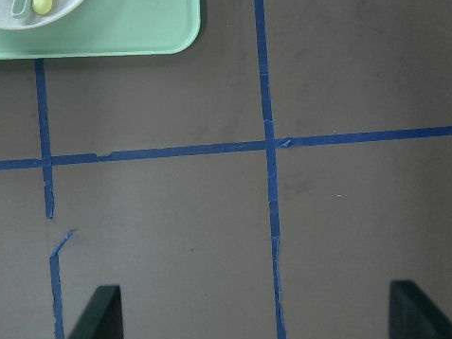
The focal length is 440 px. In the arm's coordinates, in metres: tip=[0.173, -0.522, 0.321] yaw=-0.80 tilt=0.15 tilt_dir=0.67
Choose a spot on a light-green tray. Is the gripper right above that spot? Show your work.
Light-green tray: at (140, 10)
Going straight down, the gripper lands at: (229, 201)
Offset right in the picture ≈ -0.093 m
Offset up in the picture ≈ 0.209 m
Picture right, in the arm's axes = (cos(yaw), sin(yaw)) = (cos(-0.80), sin(-0.80)) = (0.697, -0.717)
Picture up, in the arm's axes = (-sin(yaw), cos(yaw)) = (0.717, 0.697)
Move = offset right × picture right + offset up × picture up = -0.093 × (0.697, -0.717) + 0.209 × (0.717, 0.697) = (0.085, 0.212) m
Target = tip + move = (0.173, -0.522) + (0.085, 0.212) = (0.258, -0.310) m
Distance to move = √(0.085² + 0.212²) = 0.228 m
Lined up (within 0.02 m)? 0.228 ≥ 0.02, so no
